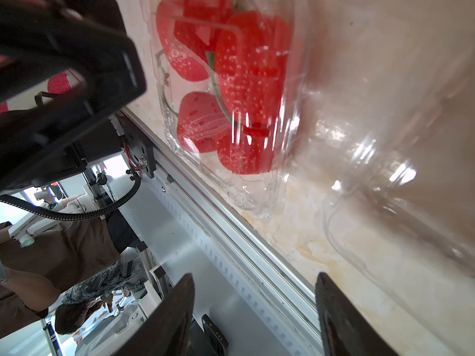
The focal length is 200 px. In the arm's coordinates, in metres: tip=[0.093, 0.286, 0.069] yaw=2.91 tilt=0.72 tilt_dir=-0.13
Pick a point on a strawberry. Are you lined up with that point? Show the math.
Strawberry: pixel (244, 95)
Where the gripper would land if lowered vertically: (309, 220)
Gap right in the picture: about -0.031 m
Gap up in the picture: about 0.074 m
Picture right, in the arm's axes = (cos(yaw), sin(yaw)) = (cos(2.91), sin(2.91)) = (-0.973, 0.230)
Picture up, in the arm's axes = (-sin(yaw), cos(yaw)) = (-0.230, -0.973)
Move = gap right * picture right + gap up * picture up = -0.031 * (-0.973, 0.230) + 0.074 * (-0.230, -0.973) = (0.013, -0.079) m
Goal = tip + move = (0.093, 0.286) + (0.013, -0.079) = (0.106, 0.207) m
Length of the move = sqrt(0.013^2 + (-0.079)^2) = 0.080 m
Lined up (within 0.02 m)? 0.080 >= 0.02, so no
